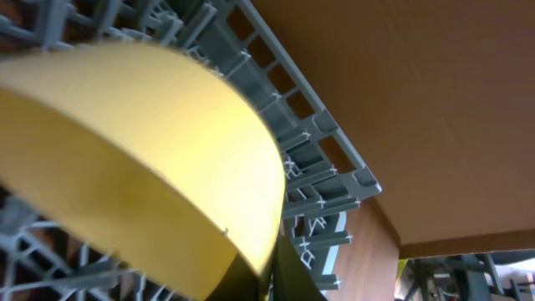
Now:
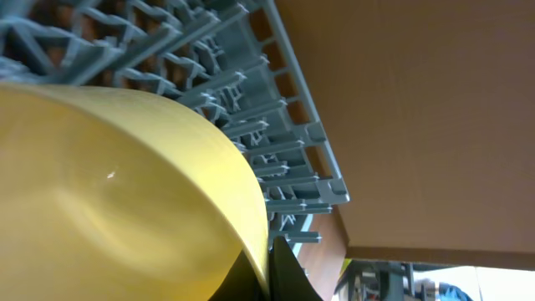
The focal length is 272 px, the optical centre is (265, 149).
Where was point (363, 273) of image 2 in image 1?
[434, 275]
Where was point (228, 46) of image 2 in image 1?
[212, 53]
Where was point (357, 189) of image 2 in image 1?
[394, 178]
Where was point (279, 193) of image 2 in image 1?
[300, 195]
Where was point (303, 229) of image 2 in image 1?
[336, 231]
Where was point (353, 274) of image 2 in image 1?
[423, 277]
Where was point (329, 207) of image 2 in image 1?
[357, 201]
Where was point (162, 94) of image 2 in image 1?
hidden
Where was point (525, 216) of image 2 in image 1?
out of view
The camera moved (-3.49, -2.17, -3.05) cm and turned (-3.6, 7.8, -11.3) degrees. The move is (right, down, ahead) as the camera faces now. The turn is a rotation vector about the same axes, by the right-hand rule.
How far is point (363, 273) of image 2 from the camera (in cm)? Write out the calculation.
Match in image 1: (434, 275)
Lens distortion: small
Corrected for the turn = (434, 275) rotated by (3.6, -7.8, 11.3) degrees = (360, 272)
Shift in x = 360 - 363 = -3 px, too small to triangulate
Depth by eye ≈ 238.5 cm
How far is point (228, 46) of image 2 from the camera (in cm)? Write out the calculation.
Match in image 1: (212, 53)
Lens distortion: small
Corrected for the turn = (212, 53) rotated by (3.6, -7.8, 11.3) degrees = (194, 17)
Shift in x = 194 - 228 = -34 px
Pixels from centre = 194 - 265 = -71 px
Depth = (focal length * move right - pixels from centre * move ahead) / shift = (272 * (-3.49) - (-71) * (-3.05)) / (-34) = (-949.28 - 216.55) / (-34) = -1165.83 / (-34) = 34.3 cm
